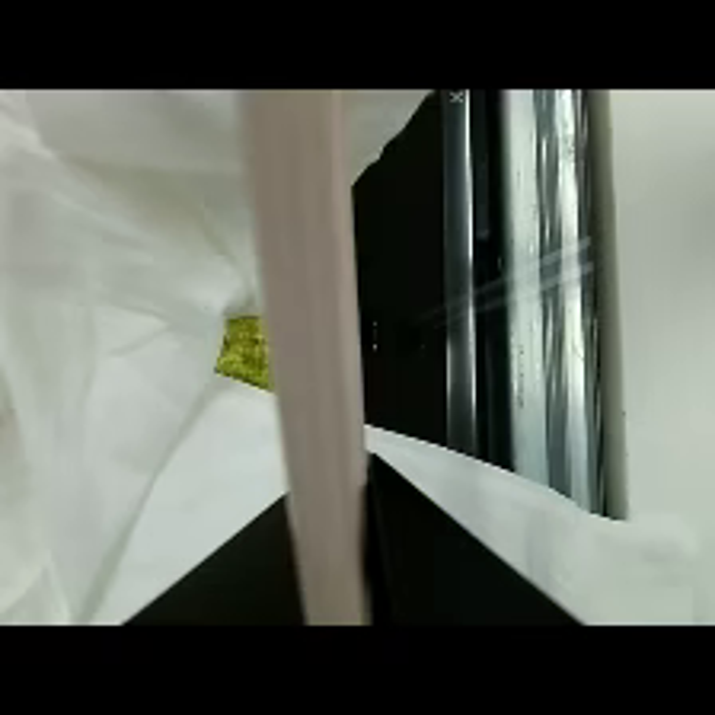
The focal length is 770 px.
1. Estimate the camera's range to the surface at (x=566, y=272).
1: 12.3 inches
2: 7.7 inches
1: 12.3 inches
2. How far into the scene is the surface at (x=110, y=343), counting from the camera?
1: 2.7 inches
2: 5.2 inches
3: 10.1 inches
4: 19.7 inches
3: 10.1 inches
3. Give me the depth of the surface at (x=228, y=285).
1: 10.5 inches
2: 5.3 inches
1: 10.5 inches
4. From the camera, how far is the surface at (x=30, y=556)?
1: 21.8 inches
2: 10.0 inches
2: 10.0 inches
